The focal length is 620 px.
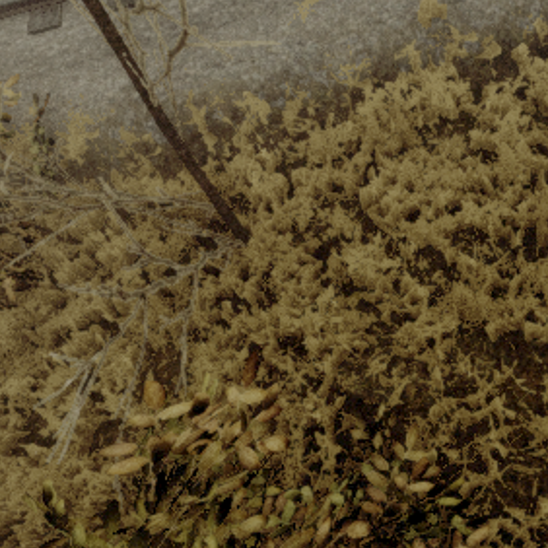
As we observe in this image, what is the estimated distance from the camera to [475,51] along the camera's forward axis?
689cm

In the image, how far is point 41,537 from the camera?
6314mm

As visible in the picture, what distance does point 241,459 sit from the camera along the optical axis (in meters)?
3.14

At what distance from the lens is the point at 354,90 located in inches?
282

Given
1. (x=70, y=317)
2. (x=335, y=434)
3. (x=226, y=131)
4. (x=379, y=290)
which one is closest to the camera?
(x=335, y=434)

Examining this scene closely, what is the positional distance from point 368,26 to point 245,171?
2.28m

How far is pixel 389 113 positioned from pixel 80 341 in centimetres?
399

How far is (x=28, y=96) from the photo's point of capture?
8026 millimetres

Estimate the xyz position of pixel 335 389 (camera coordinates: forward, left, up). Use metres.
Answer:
(6.06, -0.62, -1.07)

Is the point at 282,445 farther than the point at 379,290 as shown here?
No

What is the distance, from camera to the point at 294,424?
6.04 metres

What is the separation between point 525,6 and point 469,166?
2.34 metres

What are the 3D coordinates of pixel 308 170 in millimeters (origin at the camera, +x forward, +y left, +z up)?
(6772, -401, 1158)

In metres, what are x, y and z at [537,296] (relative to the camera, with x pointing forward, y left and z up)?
(5.80, -2.59, -0.22)

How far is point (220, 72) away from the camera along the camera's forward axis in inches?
292

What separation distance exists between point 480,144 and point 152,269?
12.4 ft

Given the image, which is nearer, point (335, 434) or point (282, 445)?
point (282, 445)

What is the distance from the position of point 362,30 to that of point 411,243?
8.92 feet

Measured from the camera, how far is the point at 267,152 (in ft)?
23.0

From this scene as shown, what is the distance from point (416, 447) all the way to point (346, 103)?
3802mm

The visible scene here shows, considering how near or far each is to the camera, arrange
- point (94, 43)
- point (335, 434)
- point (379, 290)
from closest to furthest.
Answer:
1. point (335, 434)
2. point (379, 290)
3. point (94, 43)

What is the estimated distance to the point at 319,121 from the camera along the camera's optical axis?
7.26 metres

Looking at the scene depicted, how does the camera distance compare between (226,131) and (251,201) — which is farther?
(226,131)
